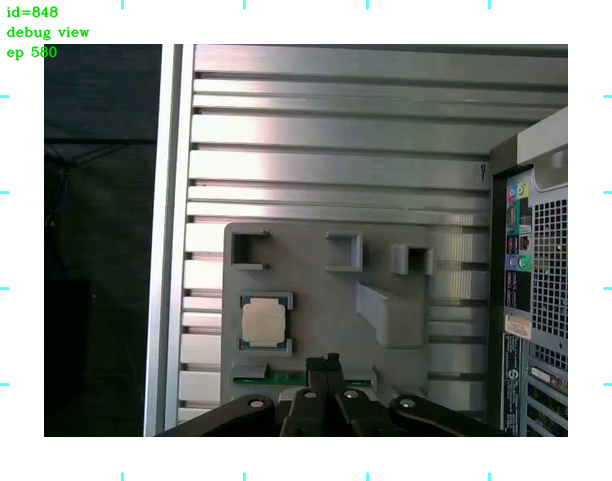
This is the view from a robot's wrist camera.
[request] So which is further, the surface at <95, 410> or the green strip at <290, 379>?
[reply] the surface at <95, 410>
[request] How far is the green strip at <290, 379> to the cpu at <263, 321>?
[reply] 6.3 cm
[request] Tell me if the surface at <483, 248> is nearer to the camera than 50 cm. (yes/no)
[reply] yes
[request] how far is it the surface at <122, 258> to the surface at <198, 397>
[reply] 104.1 cm
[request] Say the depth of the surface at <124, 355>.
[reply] 119.3 cm
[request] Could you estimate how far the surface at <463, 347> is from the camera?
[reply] 34.8 cm
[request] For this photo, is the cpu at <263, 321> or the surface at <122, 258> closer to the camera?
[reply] the cpu at <263, 321>
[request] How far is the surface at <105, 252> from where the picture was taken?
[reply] 121.3 cm
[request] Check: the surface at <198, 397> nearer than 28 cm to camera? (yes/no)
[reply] no
